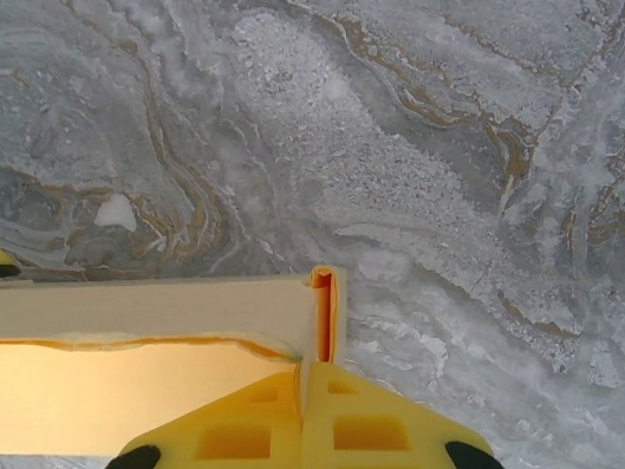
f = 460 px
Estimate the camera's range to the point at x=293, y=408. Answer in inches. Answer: 3.0 inches
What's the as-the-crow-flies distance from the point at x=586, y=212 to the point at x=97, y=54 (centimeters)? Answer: 26.2 centimeters
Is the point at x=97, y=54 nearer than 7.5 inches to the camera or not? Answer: no
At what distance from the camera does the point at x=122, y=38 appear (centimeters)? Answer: 24.1 centimeters
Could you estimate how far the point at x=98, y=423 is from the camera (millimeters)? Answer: 107 millimeters
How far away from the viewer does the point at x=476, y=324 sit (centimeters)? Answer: 21.7 centimeters
